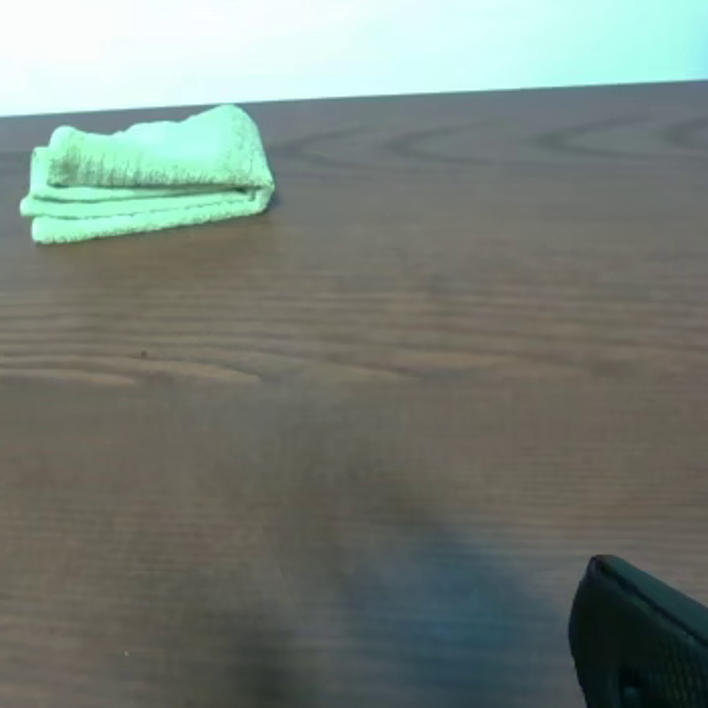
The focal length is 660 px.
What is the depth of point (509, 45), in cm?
57.5
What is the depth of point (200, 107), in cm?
60.6
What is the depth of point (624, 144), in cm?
48.2
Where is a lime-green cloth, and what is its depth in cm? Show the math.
Position in the image: (166, 174)
Endpoints: (28, 190), (266, 157)
Span in pixels = √((266 - 28)² + (190 - 157)²) = 240 px
Real span ≈ 15.5 cm
Depth = focal length × real span / span in pixels = 660 × 15.5 / 240 = 42.6 cm
